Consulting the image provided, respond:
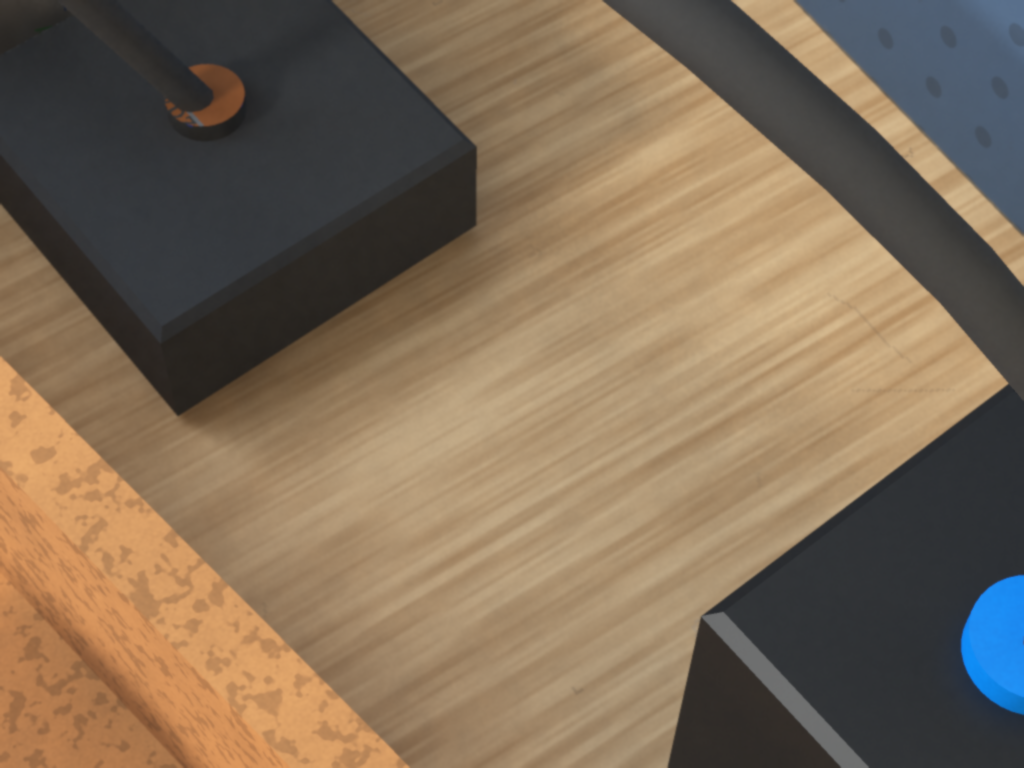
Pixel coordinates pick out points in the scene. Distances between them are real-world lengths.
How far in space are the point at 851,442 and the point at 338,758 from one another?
0.158m

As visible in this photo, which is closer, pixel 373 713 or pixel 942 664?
pixel 942 664

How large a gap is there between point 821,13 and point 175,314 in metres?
0.263

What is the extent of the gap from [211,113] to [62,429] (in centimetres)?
10.5

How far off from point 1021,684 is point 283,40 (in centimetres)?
23.9

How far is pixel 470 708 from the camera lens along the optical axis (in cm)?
40.0

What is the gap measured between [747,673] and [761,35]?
10.5 centimetres

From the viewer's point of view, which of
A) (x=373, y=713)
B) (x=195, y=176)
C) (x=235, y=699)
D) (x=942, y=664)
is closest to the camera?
(x=942, y=664)

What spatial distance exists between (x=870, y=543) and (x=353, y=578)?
0.505 feet

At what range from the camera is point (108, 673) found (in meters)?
0.387

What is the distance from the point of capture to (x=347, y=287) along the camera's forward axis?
0.439 metres

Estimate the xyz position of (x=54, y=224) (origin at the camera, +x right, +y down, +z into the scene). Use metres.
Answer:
(-0.093, -0.033, 0.425)

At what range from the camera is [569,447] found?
1.412 ft

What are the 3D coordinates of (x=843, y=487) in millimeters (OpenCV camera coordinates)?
(68, 21, 427)

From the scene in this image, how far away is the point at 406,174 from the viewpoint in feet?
1.400

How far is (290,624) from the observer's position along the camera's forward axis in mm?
408

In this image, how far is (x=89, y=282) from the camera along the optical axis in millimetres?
428

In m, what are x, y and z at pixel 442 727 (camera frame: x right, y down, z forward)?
(-0.013, 0.066, 0.398)

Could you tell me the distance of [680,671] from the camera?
405 mm

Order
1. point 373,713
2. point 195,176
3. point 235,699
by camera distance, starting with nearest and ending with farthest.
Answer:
point 235,699, point 373,713, point 195,176

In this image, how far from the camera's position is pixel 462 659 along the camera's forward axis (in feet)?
1.329

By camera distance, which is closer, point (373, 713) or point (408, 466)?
point (373, 713)

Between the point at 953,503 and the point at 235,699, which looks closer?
the point at 953,503
